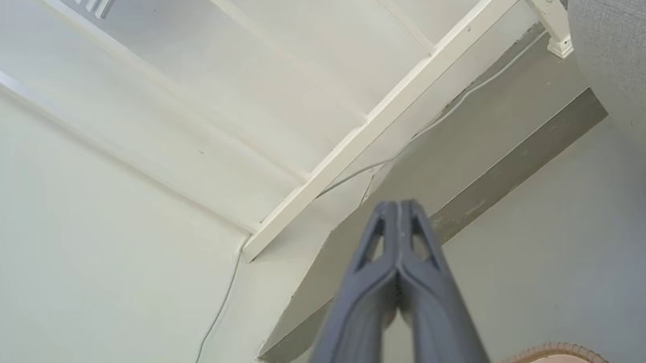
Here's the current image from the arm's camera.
Which is farther out, the surface at (318, 256) or the surface at (124, 279)? Reply in plain English. Given the surface at (318, 256) and the surface at (124, 279), the farther one from the lens is the surface at (318, 256).
Given the surface at (261, 7) and the surface at (630, 170), return the one closer to the camera. Reply in plain English. Of the surface at (261, 7) and the surface at (630, 170), nearest the camera position is the surface at (630, 170).
If you measured straight from the surface at (318, 256) to the surface at (280, 145) with a ruler, what would you get? Reply in plain English. The surface at (318, 256) and the surface at (280, 145) are 31.7cm apart.
How far away does the surface at (95, 114) sit from the point where this was shot? Reply in plain English. Along the camera's viewing axis, the surface at (95, 114) is 88.6cm out.
depth from camera for the surface at (280, 145)
Reply in plain English. From the look of it, the surface at (280, 145) is 107.1cm from the camera.
